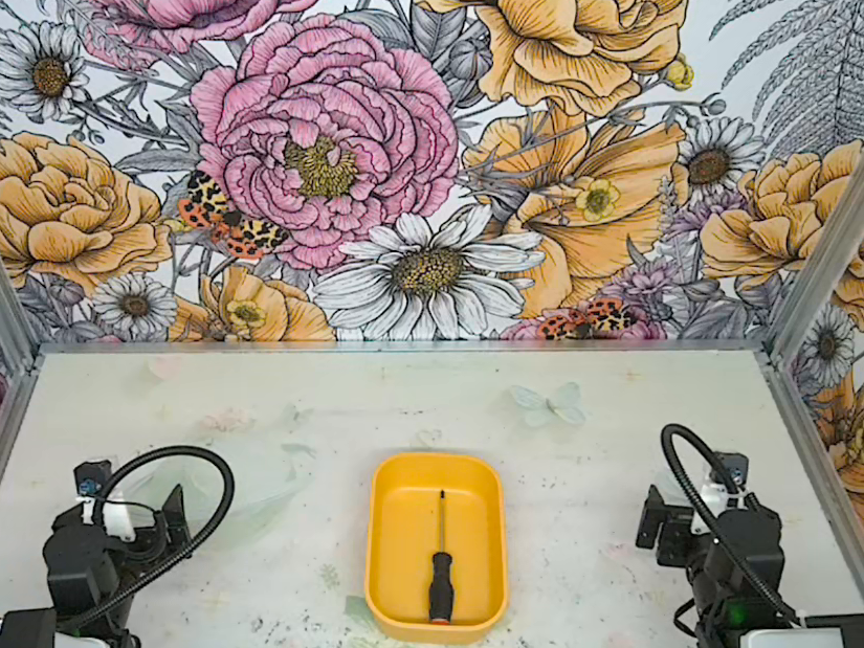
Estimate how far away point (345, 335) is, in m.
1.28
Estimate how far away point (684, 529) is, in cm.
85.4
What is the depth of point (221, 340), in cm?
128.4
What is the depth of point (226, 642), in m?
0.93
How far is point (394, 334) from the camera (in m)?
1.27
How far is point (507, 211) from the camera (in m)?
1.10
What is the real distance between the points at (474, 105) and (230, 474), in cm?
55.6
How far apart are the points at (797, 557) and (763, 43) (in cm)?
59.4
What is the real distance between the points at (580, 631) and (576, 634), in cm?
0.7
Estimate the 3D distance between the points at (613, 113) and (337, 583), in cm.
67.7
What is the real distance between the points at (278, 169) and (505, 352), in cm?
45.9
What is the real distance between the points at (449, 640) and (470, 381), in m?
0.43
